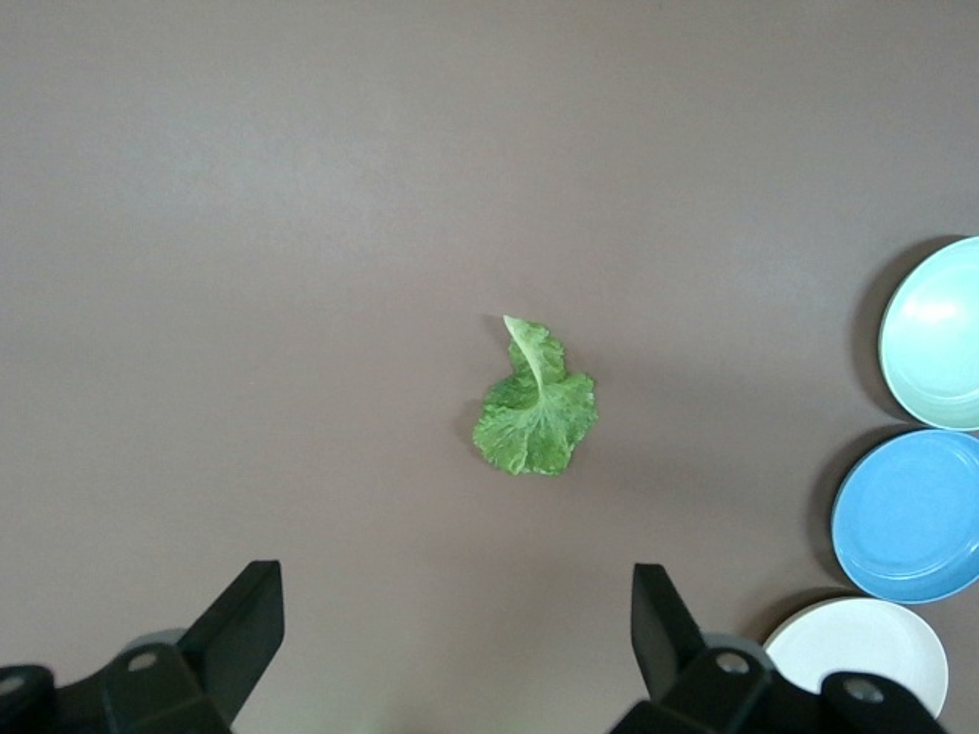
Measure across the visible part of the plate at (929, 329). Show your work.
True size ≈ 17.1 cm
Edges: (929, 257), (929, 424)
Apparent size = 424 − 257 = 167 px
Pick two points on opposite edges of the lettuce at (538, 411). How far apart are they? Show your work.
True size ≈ 14.2 cm
Edges: (522, 474), (558, 339)
Apparent size = √((558 − 522)² + (474 − 339)²) = 140 px
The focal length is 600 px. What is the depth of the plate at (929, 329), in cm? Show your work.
Distance from the camera = focal length × true size / apparent size = 600 × 17.1 / 167 = 61.4 cm
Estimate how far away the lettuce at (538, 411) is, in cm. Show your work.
Distance from the camera = focal length × true size / apparent size = 600 × 14.2 / 140 = 60.9 cm
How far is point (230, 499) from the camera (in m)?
0.62
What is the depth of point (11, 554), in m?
0.62
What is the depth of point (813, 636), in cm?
66.4
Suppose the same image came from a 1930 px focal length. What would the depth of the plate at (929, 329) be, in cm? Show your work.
Distance from the camera = focal length × true size / apparent size = 1930 × 17.1 / 167 = 197.6 cm
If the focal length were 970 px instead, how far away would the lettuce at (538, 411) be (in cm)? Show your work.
Distance from the camera = focal length × true size / apparent size = 970 × 14.2 / 140 = 98.4 cm
